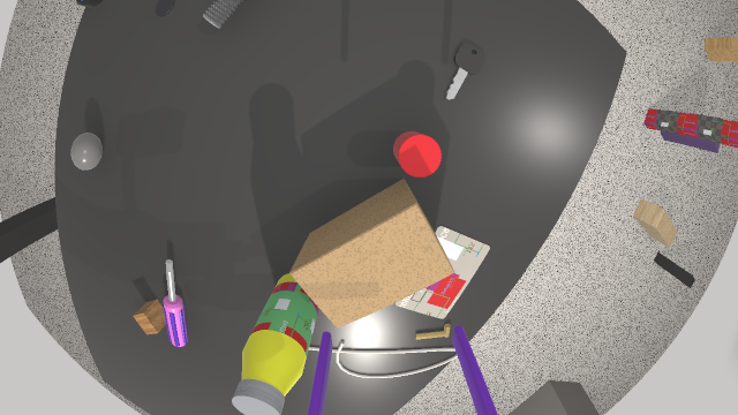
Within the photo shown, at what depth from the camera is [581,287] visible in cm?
125.7

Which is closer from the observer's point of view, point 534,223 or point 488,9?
point 488,9

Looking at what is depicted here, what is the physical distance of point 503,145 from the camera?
0.19 meters

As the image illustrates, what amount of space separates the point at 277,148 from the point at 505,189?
184 millimetres

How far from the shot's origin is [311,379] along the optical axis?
28.1cm

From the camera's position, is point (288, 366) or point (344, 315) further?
point (344, 315)

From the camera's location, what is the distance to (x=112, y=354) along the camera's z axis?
0.31 metres

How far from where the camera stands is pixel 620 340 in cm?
147.3

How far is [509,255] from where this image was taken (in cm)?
22.4

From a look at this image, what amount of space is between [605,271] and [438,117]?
1823 millimetres

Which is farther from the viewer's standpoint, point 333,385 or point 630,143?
point 630,143

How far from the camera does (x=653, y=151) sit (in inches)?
38.67

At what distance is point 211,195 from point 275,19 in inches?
6.05

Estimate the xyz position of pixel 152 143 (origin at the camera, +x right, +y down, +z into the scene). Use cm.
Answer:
(-20.0, -5.9, 19.4)

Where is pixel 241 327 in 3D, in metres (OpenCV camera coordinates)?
(-0.138, 0.131, 0.256)

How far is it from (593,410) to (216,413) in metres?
2.67

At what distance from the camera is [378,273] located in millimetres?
158
